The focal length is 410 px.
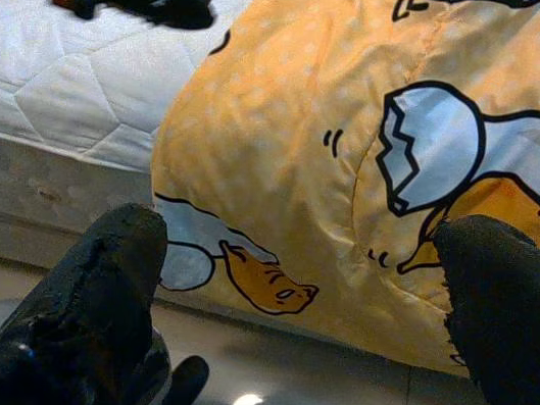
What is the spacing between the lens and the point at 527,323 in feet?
0.234

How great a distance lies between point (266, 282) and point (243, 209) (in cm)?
16.0

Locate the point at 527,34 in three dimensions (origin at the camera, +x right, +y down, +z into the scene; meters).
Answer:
(0.207, -0.136, 0.328)

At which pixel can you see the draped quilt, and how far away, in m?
(352,134), 0.367 m

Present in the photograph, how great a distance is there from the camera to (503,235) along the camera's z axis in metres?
0.085

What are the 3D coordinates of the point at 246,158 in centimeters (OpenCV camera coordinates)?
(-2.4, -4.4, 41.3)

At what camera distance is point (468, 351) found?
0.090 metres

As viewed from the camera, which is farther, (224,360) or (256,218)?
(224,360)

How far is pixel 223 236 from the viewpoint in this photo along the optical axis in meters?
0.531

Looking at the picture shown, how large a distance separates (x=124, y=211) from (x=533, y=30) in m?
0.368

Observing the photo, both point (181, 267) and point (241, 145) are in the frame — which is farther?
point (181, 267)

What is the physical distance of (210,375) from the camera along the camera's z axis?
2.687 feet

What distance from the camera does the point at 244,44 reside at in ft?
1.392

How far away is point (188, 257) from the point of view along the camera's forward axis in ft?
1.822

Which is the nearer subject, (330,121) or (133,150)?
(330,121)

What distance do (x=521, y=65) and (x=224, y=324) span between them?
28.26 inches

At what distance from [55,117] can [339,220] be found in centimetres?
37.4

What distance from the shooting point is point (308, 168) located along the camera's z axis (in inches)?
15.27
